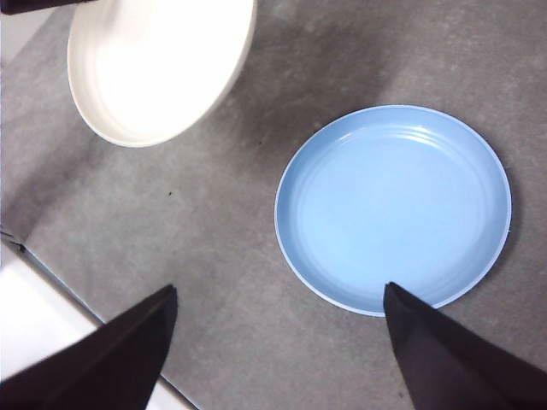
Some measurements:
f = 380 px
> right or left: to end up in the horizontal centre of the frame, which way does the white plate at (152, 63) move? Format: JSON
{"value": "right"}
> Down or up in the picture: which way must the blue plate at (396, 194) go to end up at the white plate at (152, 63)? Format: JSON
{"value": "up"}
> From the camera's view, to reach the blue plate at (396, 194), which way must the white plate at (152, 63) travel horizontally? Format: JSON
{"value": "right"}
